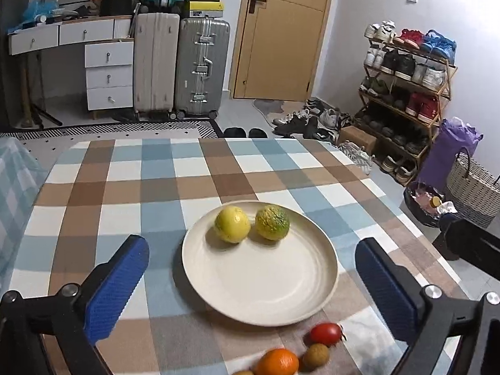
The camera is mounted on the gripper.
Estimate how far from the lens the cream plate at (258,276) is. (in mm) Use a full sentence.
The cream plate at (258,276) lies at roughly 292 mm from the camera.
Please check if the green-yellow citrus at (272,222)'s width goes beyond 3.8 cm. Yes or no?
Yes
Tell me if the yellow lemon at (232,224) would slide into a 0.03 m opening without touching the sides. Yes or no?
No
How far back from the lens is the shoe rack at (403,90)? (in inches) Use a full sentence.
The camera is separated from the shoe rack at (403,90) by 59.8 in.
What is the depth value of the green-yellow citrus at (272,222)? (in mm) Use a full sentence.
The estimated depth of the green-yellow citrus at (272,222) from the camera is 327 mm.
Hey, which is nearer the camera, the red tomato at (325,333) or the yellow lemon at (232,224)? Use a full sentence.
The red tomato at (325,333) and the yellow lemon at (232,224) differ in depth, and the closer of them is the red tomato.
